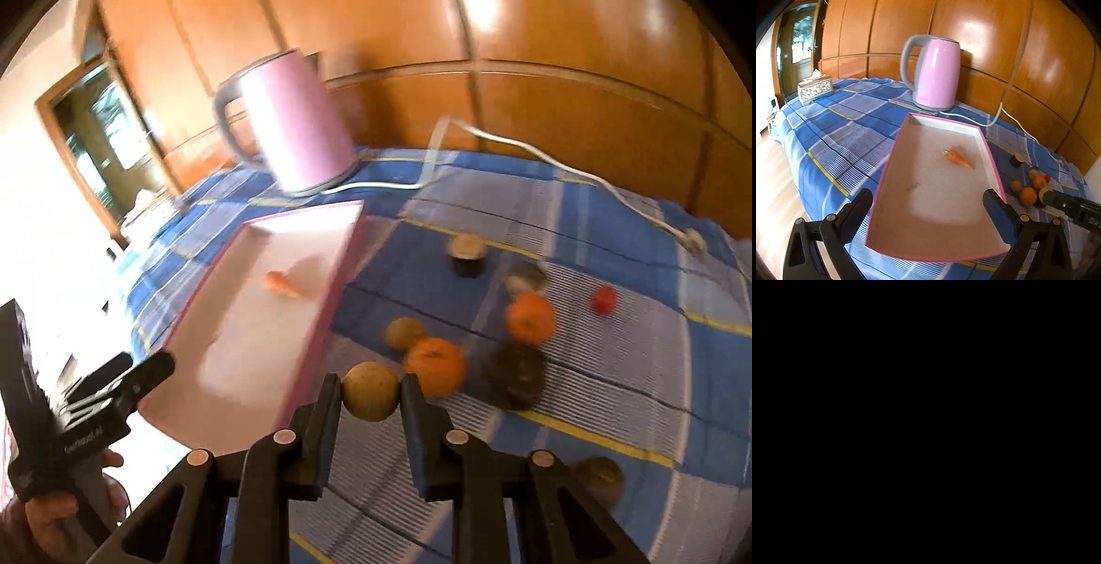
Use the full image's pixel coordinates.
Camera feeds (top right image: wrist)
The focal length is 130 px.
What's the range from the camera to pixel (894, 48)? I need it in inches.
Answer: around 20.1 inches
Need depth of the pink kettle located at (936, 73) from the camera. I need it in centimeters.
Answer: around 33.6 centimeters
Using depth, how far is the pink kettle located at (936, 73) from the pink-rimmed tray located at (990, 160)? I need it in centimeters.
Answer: around 27.8 centimeters
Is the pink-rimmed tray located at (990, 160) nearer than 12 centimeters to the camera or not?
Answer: nope
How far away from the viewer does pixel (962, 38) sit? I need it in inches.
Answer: around 14.9 inches
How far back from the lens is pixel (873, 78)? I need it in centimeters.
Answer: around 65.2 centimeters
